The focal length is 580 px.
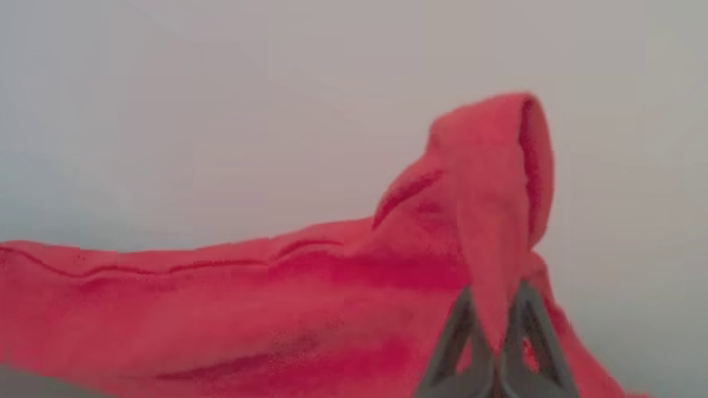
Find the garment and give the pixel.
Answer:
(213, 314)

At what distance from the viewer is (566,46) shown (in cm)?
23.8

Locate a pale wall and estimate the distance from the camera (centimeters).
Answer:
(685,10), 20.8 centimeters

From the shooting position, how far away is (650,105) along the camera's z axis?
0.240 meters

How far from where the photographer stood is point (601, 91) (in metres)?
0.245

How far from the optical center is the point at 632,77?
23.5cm

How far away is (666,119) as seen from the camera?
0.792 ft

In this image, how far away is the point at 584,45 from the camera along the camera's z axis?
0.234 m
